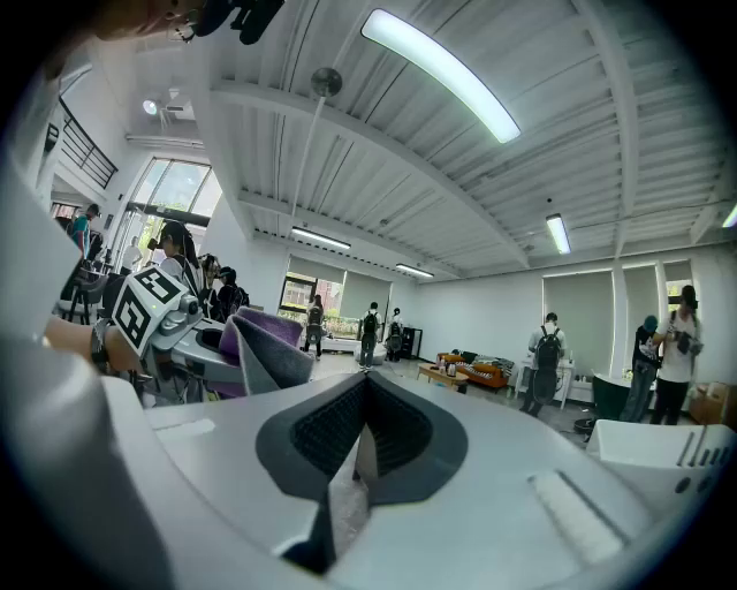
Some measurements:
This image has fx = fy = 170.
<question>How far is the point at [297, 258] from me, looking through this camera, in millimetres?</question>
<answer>4728 millimetres</answer>
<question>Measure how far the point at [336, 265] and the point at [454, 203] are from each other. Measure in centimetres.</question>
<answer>374.5 centimetres</answer>
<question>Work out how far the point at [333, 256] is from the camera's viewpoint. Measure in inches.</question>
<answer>195.8 inches</answer>
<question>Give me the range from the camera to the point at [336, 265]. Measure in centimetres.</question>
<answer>505.8 centimetres</answer>
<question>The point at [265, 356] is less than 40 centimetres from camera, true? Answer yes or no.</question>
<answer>Yes</answer>
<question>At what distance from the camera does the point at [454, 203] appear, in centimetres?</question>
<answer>191.8 centimetres</answer>
